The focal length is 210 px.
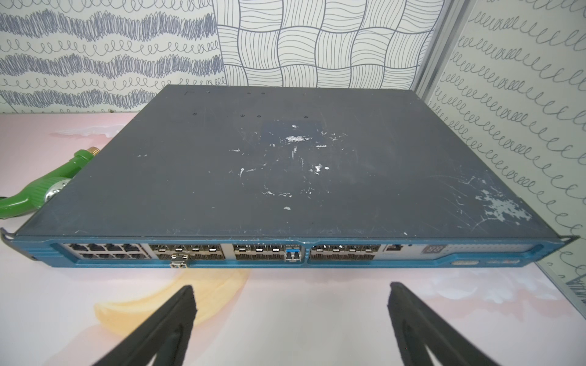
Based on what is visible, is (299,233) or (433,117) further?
(433,117)

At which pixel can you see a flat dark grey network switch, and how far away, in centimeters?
(285, 165), 22.8 centimeters

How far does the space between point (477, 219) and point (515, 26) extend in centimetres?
28.3

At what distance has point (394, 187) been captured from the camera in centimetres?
20.9

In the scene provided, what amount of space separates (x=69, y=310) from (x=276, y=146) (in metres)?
0.23

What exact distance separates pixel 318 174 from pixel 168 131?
20.1 centimetres

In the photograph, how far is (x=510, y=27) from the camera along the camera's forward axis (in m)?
0.28

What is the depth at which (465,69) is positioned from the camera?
13.82 inches

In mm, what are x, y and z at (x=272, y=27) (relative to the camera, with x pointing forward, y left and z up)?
(348, 31, 240)

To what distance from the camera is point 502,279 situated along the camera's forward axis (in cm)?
19.2

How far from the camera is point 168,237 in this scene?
0.17 metres

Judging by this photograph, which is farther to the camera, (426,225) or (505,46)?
(505,46)

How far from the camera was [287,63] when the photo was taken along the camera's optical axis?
386 millimetres

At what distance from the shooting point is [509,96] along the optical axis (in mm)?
288

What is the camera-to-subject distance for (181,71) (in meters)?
0.38

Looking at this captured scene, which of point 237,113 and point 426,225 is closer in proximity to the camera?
point 426,225

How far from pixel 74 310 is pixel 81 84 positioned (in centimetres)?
40.1

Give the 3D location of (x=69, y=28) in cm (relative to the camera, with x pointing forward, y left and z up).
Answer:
(32.5, 35.3, 22.3)
